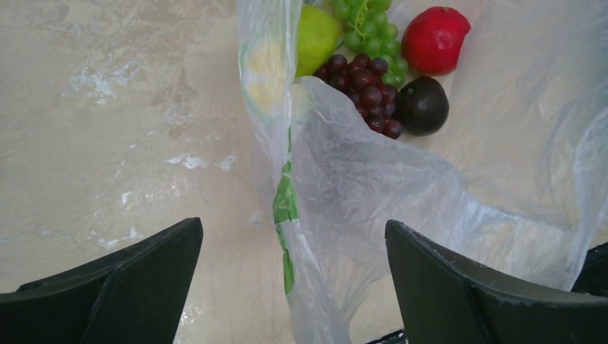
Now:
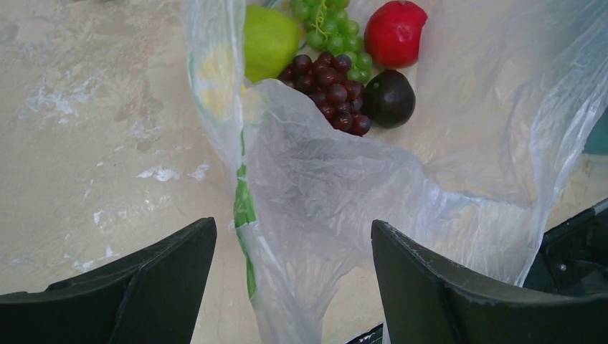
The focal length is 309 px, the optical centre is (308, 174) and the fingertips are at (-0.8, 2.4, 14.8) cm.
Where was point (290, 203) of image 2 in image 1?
[327, 203]
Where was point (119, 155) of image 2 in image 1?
[151, 139]
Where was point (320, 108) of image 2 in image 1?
[357, 110]
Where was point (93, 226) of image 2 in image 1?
[120, 206]
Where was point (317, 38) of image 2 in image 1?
[355, 39]
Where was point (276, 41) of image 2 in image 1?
[316, 39]
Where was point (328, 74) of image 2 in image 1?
[364, 76]
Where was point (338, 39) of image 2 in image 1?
[375, 42]
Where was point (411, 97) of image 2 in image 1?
[445, 106]
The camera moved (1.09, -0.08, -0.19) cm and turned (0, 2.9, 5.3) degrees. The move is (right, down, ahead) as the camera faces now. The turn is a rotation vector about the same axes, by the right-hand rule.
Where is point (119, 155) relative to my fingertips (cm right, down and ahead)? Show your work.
In image 1: (151, 139)
Lens distortion: small
Without the rotation = (151, 139) rotated by (0, -2.9, -5.3) degrees = (128, 154)
Disparity in x = 128 − 119 = 9 px, too small to triangulate
Depth ≈ 30.7 cm
Right of the camera ≈ -19.1 cm
Down from the camera ≈ -1.9 cm
Offset = (right, down, depth) − fingertips = (-19.1, -1.9, 30.7) − (-0.8, 2.4, 14.8) = (-18.3, -4.3, 15.9) cm
Would the fingertips close on that exact spot? no
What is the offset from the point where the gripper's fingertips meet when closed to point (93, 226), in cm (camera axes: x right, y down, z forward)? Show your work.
In image 1: (120, 206)
Lens distortion: small
Without the rotation = (120, 206) rotated by (0, -2.9, -5.3) degrees = (102, 226)
Disparity in x = 102 − 93 = 9 px, too small to triangulate
Depth ≈ 29.8 cm
Right of the camera ≈ -21.1 cm
Down from the camera ≈ 5.1 cm
Offset = (right, down, depth) − fingertips = (-21.1, 5.1, 29.8) − (-0.8, 2.4, 14.8) = (-20.3, 2.7, 15.0) cm
Would the fingertips close on that exact spot? no
